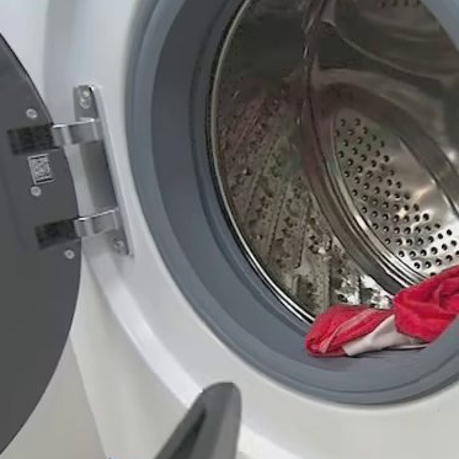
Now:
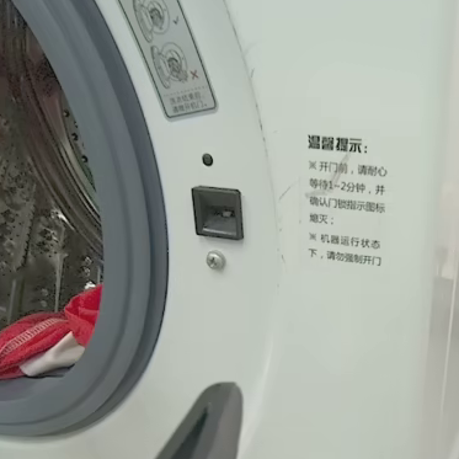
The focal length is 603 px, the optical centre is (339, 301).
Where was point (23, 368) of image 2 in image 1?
[346, 348]
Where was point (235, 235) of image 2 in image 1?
out of view
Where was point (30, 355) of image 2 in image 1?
[354, 337]
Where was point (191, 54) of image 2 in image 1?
out of view
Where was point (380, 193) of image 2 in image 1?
out of view
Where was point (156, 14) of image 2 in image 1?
out of view
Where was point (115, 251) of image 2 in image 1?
out of view
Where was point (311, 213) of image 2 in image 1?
out of view
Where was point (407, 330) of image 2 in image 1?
out of view
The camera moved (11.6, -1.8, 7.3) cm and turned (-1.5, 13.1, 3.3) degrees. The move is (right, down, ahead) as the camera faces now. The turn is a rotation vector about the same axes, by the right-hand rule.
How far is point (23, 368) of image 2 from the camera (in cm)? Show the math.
In image 1: (346, 348)
Lens distortion: small
With the camera's turn undone = (346, 348) rotated by (1.5, -13.1, -3.3) degrees = (209, 337)
Disparity in x = 209 − 23 = 186 px
Pixels from centre = 209 − 339 = -130 px
Depth = (focal length × move right − pixels from centre × move ahead) ÷ disparity = (603 × 11.6 − (-130) × 7.3) ÷ 186 = (6994.8 − (-949)) ÷ 186 = 7943.8 ÷ 186 = 42.7 cm
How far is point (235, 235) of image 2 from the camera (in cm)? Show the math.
In image 1: out of view, so can't triangulate
Depth by eye ≈ 25.7 cm
